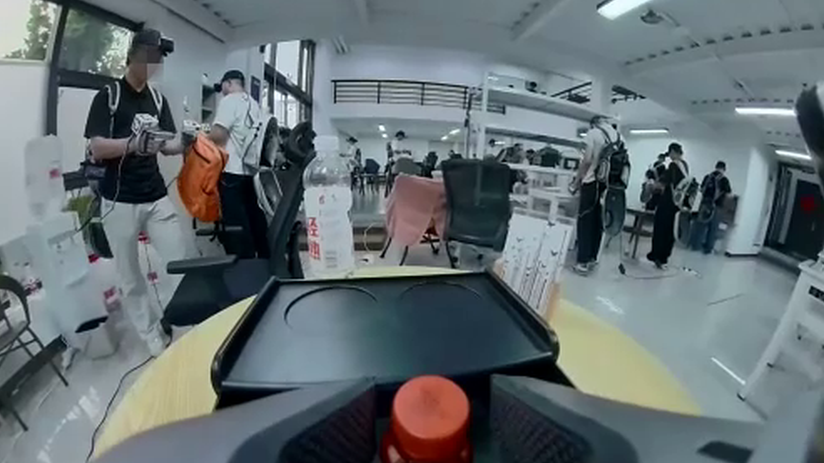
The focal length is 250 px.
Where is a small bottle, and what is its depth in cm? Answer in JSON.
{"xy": [326, 178], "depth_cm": 28.9}
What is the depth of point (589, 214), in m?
2.13
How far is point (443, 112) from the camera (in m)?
5.05
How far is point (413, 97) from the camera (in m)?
4.92
